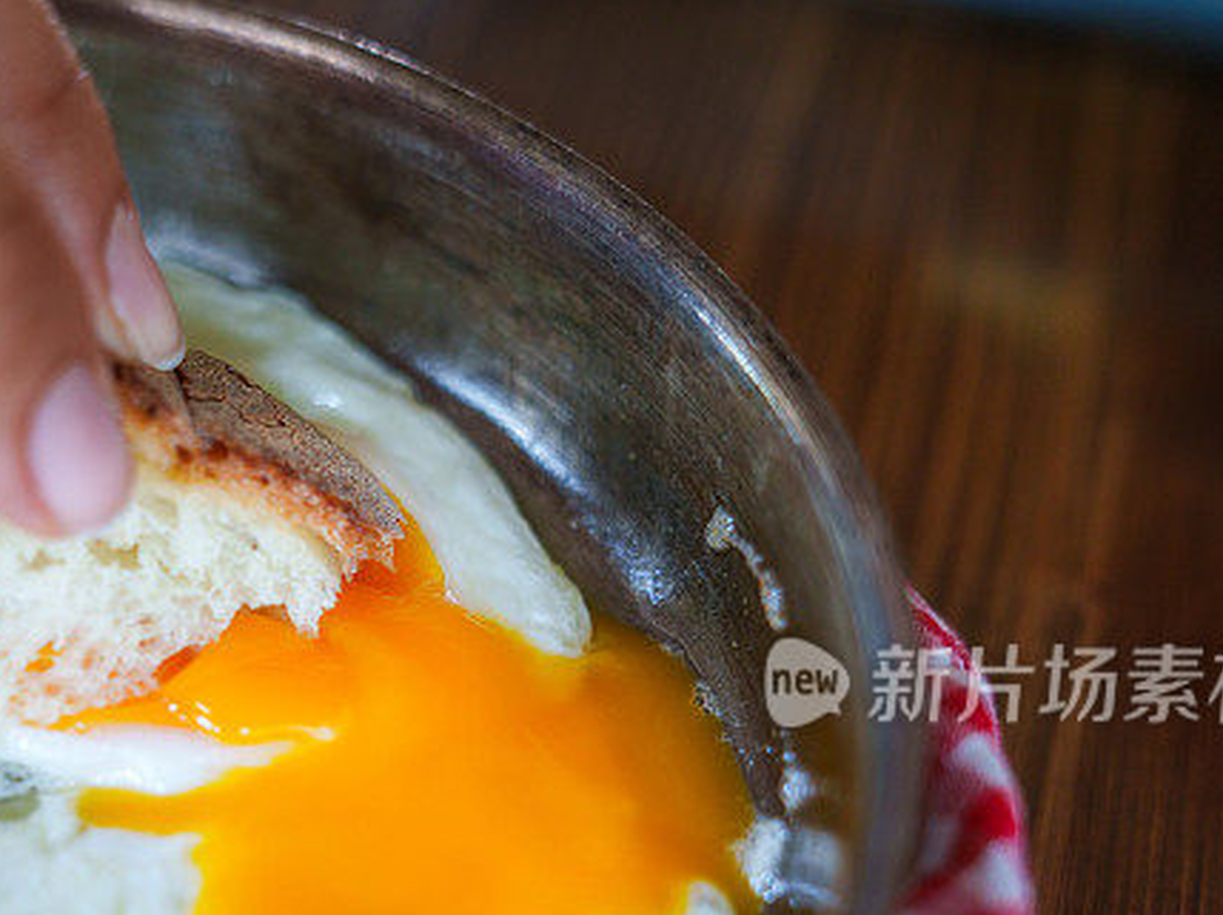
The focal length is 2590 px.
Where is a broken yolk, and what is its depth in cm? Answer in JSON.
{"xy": [411, 845], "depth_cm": 19.5}
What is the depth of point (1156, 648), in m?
0.240
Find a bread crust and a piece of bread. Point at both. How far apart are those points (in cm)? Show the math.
Bread crust: pixel (255, 454), depth ≈ 20.1 cm
Piece of bread: pixel (66, 591), depth ≈ 20.1 cm
Offset across the image ≈ 1.8 cm
Depth offset = 20.1 - 20.1 = 0.0 cm
Total distance = √(offset across the image² + depth offset²) = √(1.8² + 0.0²) = 1.8 cm
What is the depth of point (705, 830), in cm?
19.9
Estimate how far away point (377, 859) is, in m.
0.194
